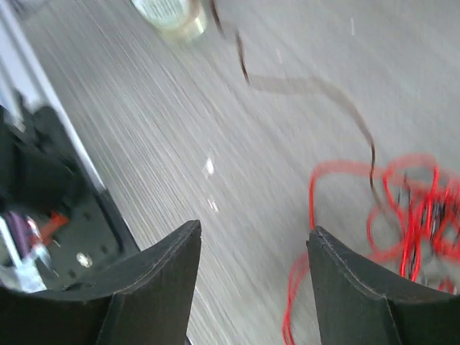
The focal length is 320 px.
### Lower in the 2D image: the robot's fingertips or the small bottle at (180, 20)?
the robot's fingertips

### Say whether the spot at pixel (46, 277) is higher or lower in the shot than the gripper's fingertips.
lower

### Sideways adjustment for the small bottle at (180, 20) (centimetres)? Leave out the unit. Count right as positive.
-7

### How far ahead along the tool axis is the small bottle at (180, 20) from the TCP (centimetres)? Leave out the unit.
24

